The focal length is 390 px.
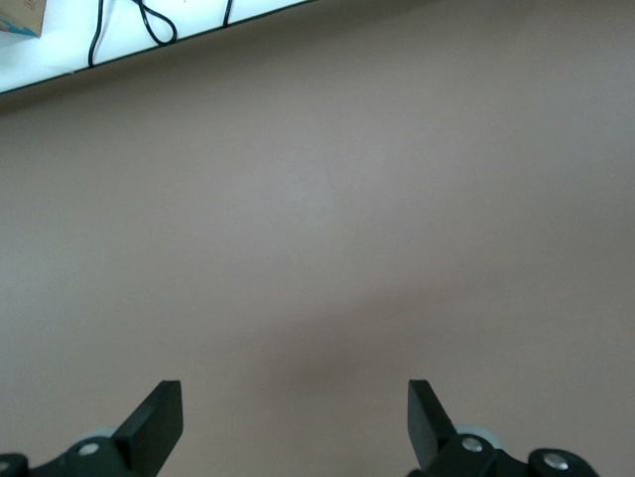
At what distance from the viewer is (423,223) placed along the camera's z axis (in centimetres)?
59.1

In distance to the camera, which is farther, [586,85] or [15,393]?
[15,393]

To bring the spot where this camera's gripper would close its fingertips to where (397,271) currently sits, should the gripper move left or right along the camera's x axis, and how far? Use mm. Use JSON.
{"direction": "right", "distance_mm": 129}

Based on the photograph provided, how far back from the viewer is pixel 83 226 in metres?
0.611

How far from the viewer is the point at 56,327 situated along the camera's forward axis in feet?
2.014

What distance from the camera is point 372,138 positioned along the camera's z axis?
1.945 ft

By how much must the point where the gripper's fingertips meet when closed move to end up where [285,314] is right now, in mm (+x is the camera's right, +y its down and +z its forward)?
(-45, 49, 436)

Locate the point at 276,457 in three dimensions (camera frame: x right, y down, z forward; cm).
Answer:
(-7.0, 33.9, 60.3)

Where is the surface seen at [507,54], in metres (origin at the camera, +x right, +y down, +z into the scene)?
(0.286, -0.289, 0.584)

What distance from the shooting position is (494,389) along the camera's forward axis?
58.9 centimetres

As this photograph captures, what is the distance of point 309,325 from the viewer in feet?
1.966

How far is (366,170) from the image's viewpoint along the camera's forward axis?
59.4cm

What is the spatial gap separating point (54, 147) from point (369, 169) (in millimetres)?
505

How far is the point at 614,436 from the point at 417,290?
0.373 metres

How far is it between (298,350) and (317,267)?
0.133 m

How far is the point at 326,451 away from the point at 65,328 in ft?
1.512

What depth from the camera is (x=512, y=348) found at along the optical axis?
0.588 meters

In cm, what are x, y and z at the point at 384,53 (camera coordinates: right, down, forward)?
(9.9, -29.3, 59.1)

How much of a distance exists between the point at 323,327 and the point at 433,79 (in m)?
0.417

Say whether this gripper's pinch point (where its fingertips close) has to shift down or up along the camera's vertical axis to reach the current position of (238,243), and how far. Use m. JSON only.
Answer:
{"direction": "up", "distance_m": 0.060}

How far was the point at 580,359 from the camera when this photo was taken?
0.584 meters

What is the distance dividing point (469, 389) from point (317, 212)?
14.17 inches

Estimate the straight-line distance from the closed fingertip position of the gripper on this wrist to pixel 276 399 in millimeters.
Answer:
479
